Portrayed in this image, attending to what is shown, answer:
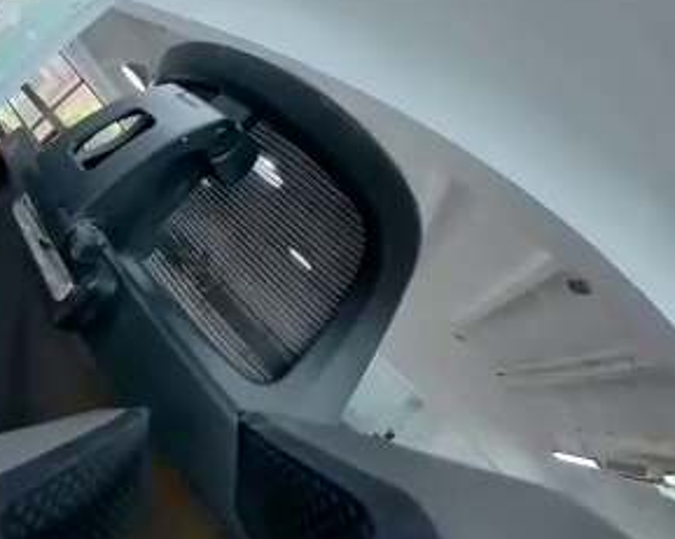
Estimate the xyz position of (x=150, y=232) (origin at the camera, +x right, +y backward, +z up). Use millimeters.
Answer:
(-107, -185, 21)

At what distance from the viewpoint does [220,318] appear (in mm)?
199

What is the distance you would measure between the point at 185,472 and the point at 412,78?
1.811m

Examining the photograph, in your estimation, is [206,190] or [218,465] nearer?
[218,465]

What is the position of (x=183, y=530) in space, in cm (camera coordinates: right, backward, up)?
(-6.7, -15.1, -13.9)

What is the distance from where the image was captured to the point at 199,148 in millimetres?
170

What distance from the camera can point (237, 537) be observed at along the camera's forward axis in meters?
0.145

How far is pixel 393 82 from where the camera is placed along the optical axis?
1616mm

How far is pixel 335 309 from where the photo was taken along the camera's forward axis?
214 millimetres

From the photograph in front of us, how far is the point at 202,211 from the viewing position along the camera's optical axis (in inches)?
7.87

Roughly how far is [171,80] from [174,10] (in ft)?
8.345

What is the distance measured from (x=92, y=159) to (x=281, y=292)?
5.15 inches

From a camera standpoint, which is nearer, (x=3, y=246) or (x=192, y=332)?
(x=192, y=332)

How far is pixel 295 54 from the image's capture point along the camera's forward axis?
67.74 inches

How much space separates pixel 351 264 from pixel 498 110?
163.9cm

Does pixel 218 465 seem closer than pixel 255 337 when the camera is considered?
Yes

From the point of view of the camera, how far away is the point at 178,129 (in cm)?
15.7

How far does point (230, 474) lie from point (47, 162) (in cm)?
19.0

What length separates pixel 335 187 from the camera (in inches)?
8.09

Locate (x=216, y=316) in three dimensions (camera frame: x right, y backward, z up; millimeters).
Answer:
(-69, -199, -29)

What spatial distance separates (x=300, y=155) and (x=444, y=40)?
1.833 m
